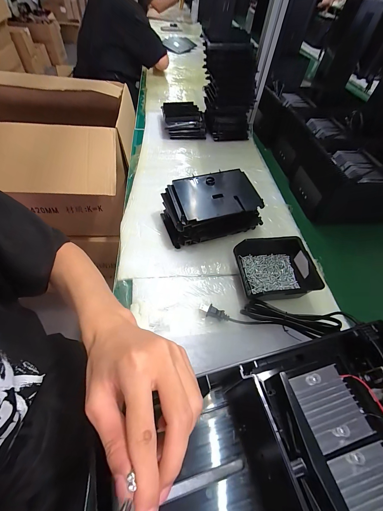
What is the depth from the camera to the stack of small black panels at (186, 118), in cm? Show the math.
Opposite edges: (163, 120), (204, 120)
Actual size parallel to the image plane ~ 14.6 cm
Apparent size = 204 - 163 = 41 px
Focal length ~ 230 px
Distance = focal length * actual size / apparent size = 230 * 14.6 / 41 = 81.9 cm
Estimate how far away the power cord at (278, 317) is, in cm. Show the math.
Opposite edges: (209, 305), (356, 325)
Actual size parallel to the image plane ~ 25.1 cm
Apparent size = sqrt((356 - 209)**2 + (325 - 305)**2) = 148 px
Distance = focal length * actual size / apparent size = 230 * 25.1 / 148 = 39.0 cm
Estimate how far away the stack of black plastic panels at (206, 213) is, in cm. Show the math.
Opposite edges: (162, 219), (259, 195)
Actual size parallel to the image plane ~ 22.7 cm
Apparent size = sqrt((259 - 162)**2 + (219 - 195)**2) = 100 px
Distance = focal length * actual size / apparent size = 230 * 22.7 / 100 = 52.2 cm
